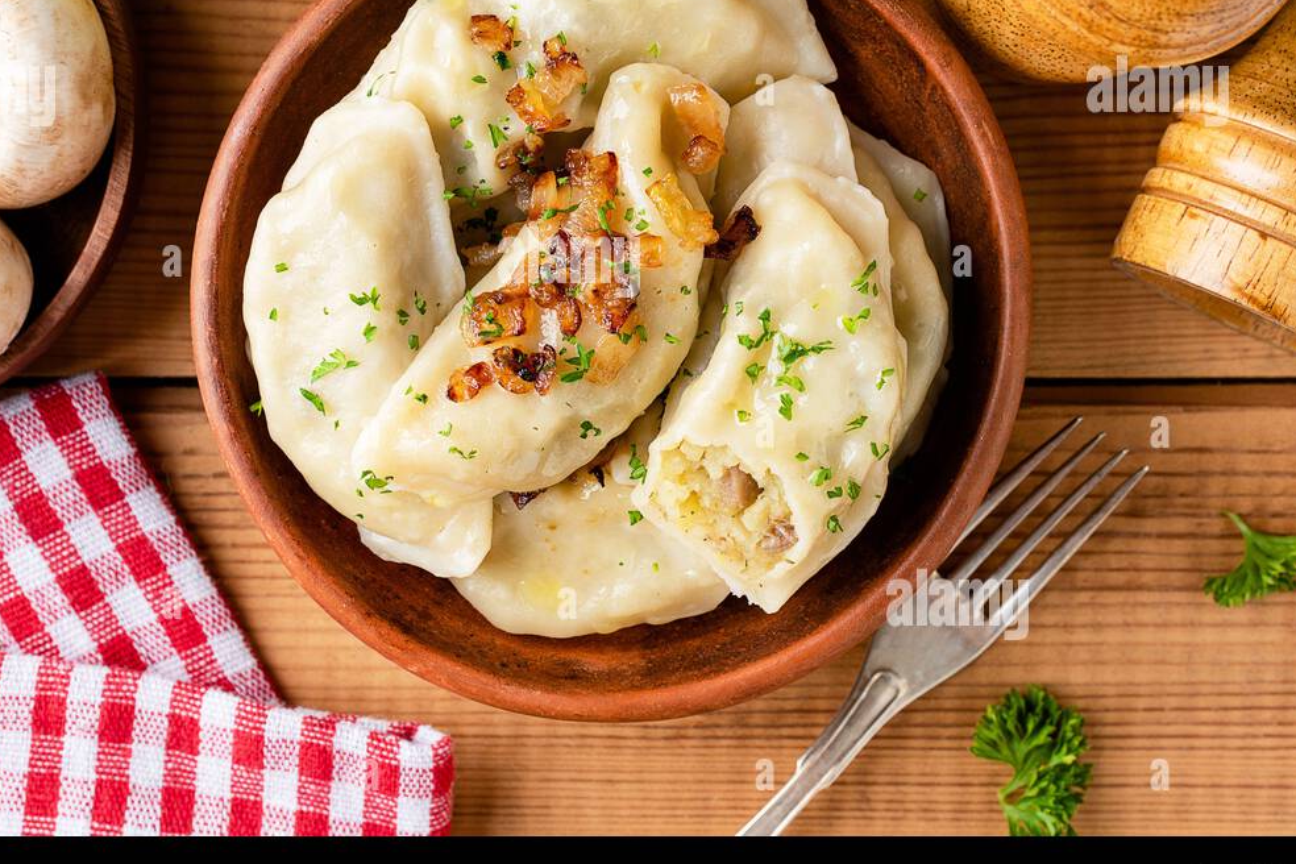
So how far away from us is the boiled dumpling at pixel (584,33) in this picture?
43.0 cm.
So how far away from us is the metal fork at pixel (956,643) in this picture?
48.5 cm.
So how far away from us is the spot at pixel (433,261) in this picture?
43.3 cm.
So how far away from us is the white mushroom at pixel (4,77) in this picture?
44.9 cm.
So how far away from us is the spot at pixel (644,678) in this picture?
44.6 cm.
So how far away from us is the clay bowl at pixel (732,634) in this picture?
44.9 cm.
